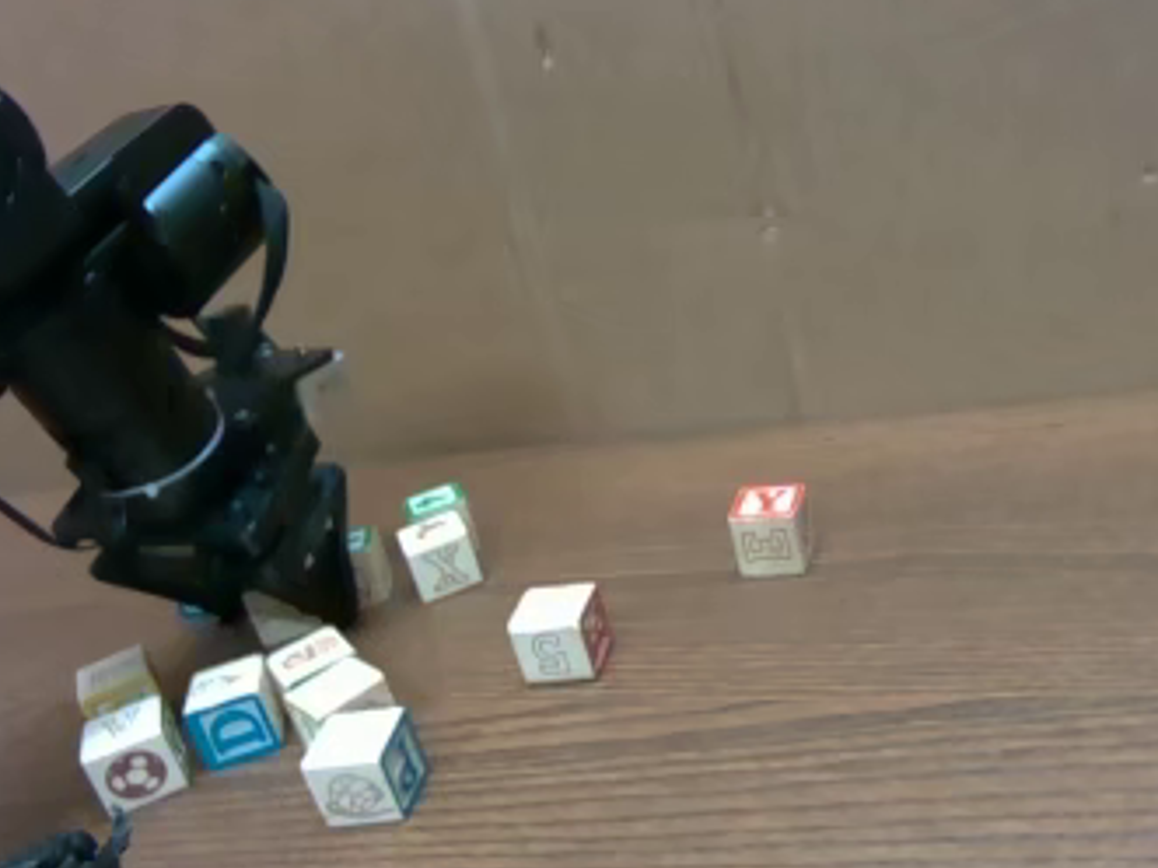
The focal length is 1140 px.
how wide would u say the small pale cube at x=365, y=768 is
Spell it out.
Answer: forty-one millimetres
